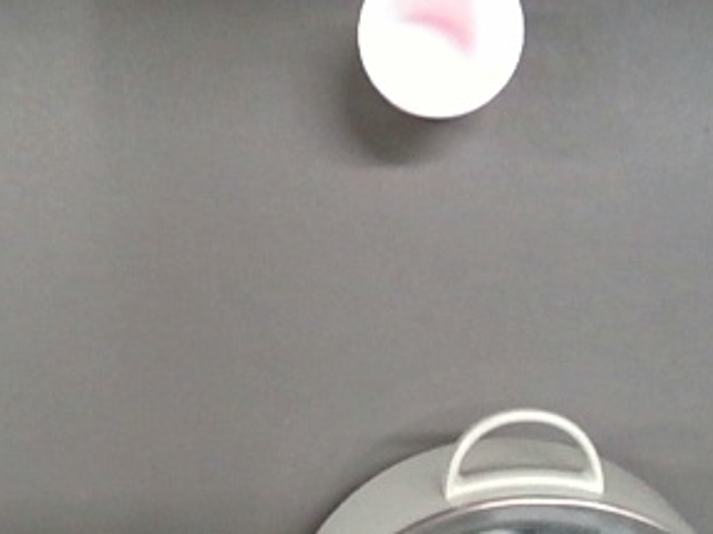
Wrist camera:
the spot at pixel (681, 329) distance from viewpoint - 557 millimetres.
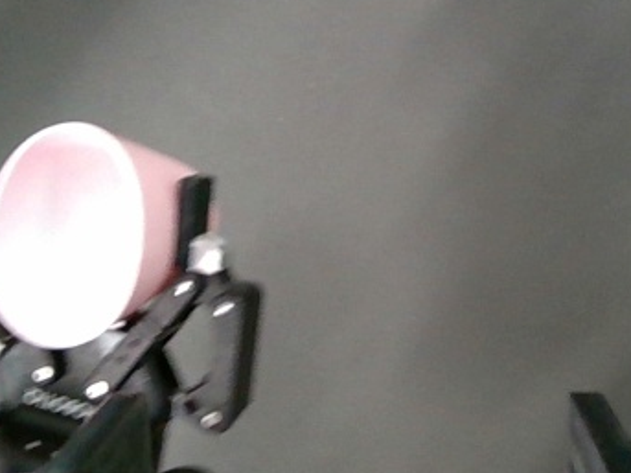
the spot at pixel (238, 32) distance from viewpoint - 624 millimetres.
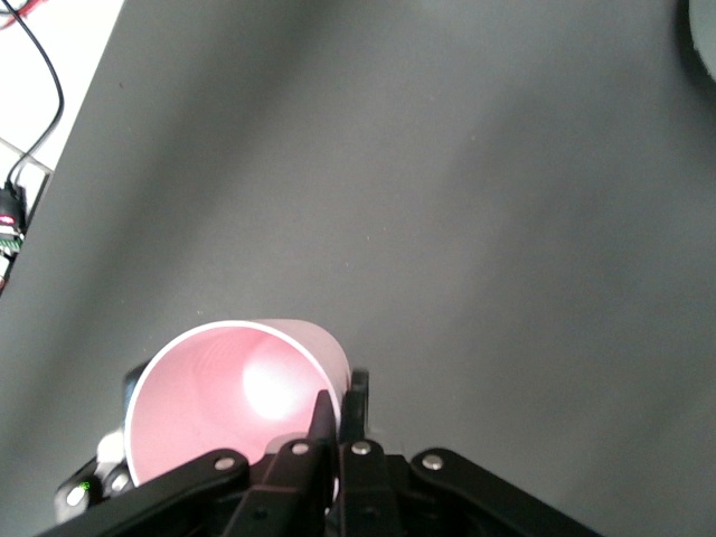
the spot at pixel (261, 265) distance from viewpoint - 543 millimetres.
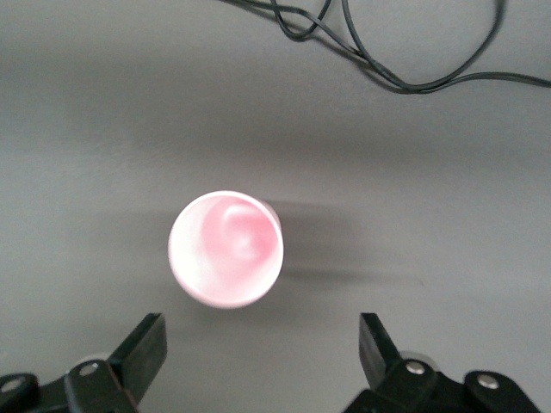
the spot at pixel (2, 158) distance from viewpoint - 321 millimetres.
